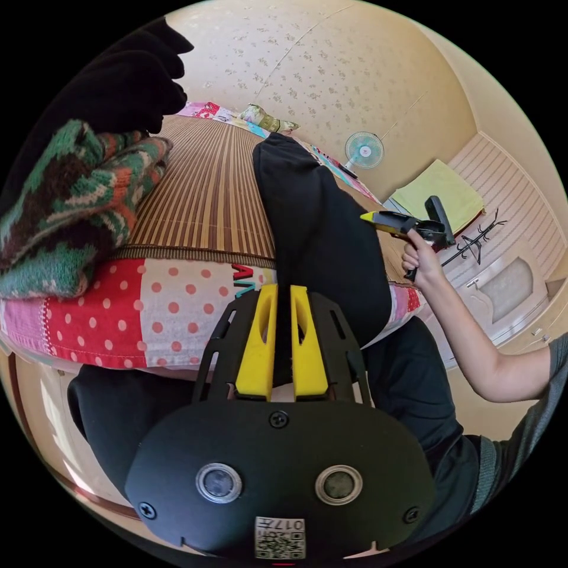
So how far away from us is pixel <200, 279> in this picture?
137mm or so.
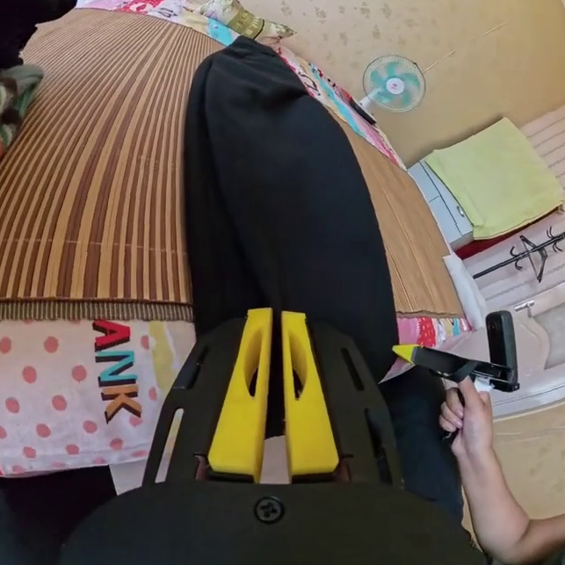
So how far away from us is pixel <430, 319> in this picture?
493mm or so.
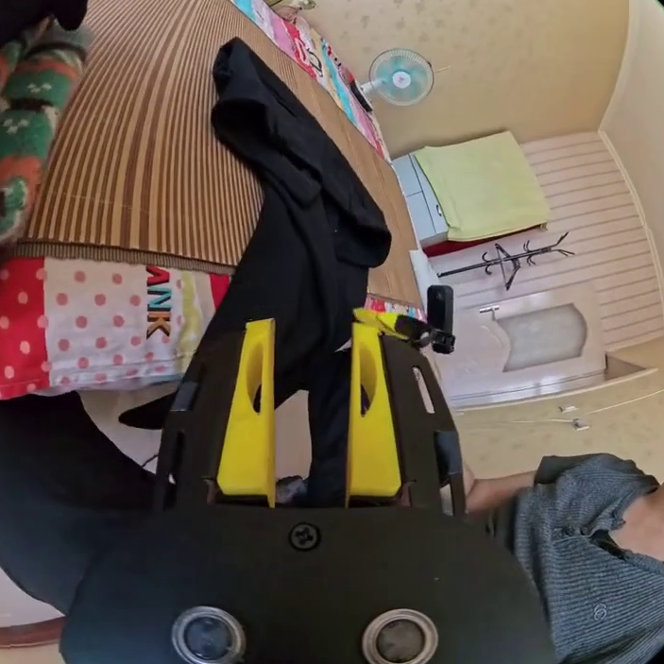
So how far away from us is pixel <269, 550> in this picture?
43mm or so.
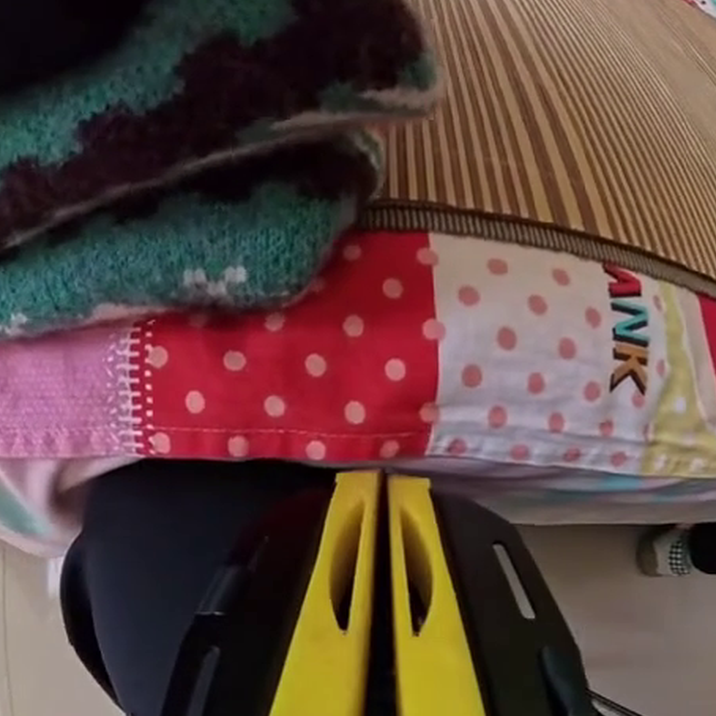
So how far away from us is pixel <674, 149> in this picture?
267mm or so.
